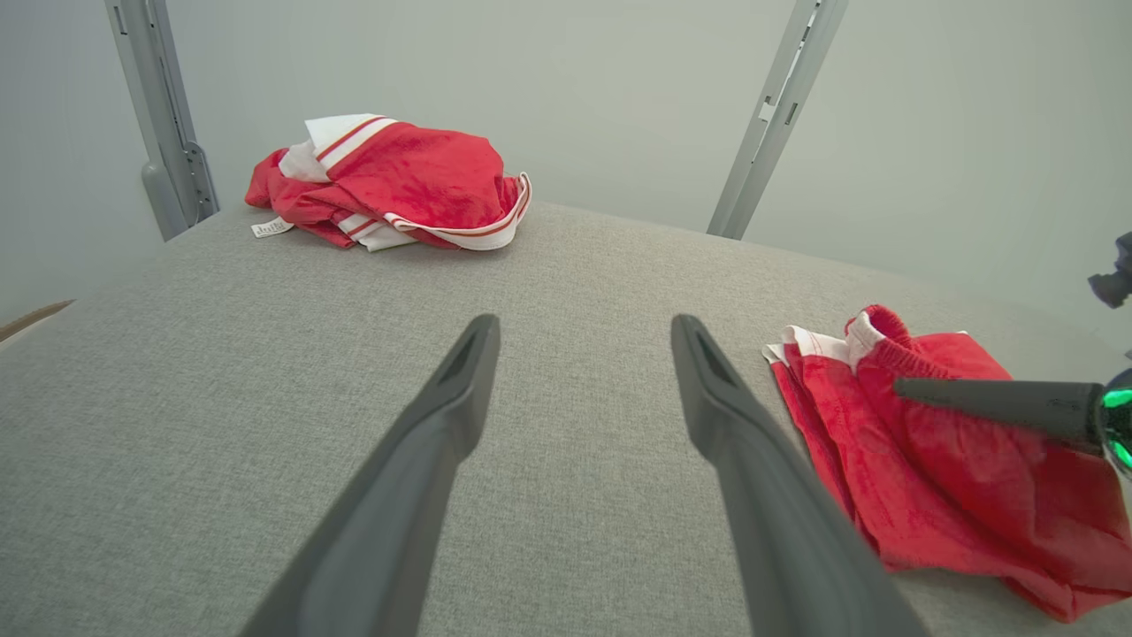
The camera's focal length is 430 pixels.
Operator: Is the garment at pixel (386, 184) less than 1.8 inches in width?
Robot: no
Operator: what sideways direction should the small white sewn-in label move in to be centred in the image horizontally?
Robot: right
